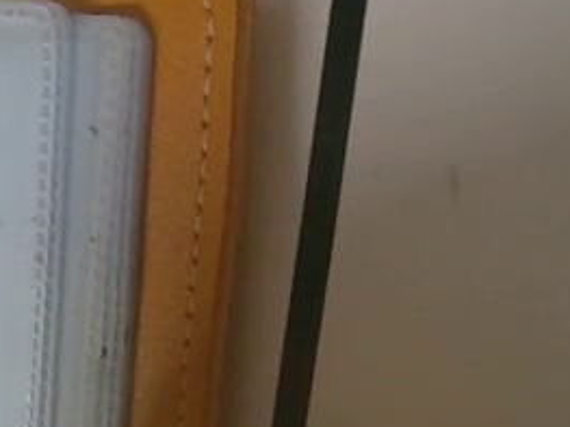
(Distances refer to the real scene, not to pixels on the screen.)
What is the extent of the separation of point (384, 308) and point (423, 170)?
0.015 m

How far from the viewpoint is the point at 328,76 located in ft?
0.306

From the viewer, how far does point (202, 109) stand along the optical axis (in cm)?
8.9

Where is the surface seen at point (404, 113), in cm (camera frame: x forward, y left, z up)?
(9.1, -1.2, 1.0)

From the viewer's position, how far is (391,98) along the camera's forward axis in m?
0.091

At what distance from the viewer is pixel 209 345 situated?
0.093 metres

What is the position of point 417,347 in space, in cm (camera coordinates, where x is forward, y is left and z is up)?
(9.2, -1.3, -1.4)

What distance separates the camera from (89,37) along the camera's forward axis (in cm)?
8.8

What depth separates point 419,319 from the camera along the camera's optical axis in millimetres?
92

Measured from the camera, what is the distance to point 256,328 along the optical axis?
0.098 metres

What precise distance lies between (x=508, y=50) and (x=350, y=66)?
1.6 centimetres

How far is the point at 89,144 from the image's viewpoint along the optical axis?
89mm

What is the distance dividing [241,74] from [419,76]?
18mm

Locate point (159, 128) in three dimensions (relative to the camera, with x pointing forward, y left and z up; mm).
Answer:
(91, 14, 9)

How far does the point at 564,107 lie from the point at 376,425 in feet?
0.122

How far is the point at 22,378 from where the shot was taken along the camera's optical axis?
0.305 ft
